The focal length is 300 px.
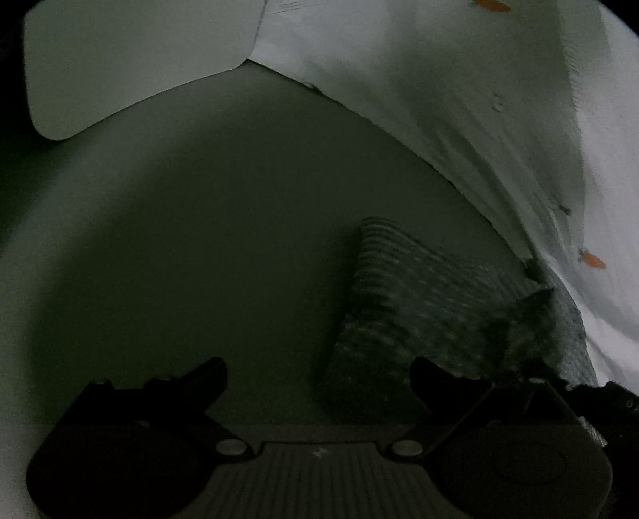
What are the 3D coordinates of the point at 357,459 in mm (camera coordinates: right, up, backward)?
(8, -39, -57)

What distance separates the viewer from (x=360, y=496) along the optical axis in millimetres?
45

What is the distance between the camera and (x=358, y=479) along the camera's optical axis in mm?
51

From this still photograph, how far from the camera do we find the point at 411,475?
5.0 cm

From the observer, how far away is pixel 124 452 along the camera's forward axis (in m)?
0.049

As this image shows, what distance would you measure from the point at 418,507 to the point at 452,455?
1.8 cm

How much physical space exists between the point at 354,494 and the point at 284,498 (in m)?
0.013

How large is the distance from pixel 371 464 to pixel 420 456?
0.038 ft

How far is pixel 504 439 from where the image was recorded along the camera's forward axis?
0.055 metres

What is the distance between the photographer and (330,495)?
4.6cm

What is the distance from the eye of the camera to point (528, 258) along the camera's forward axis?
443 millimetres

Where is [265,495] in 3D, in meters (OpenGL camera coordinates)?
(-0.010, -0.040, -0.045)

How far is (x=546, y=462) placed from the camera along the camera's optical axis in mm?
43

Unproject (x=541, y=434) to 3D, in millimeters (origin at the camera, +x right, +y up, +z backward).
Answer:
(56, -38, -53)

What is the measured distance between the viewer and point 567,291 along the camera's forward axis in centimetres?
42.9
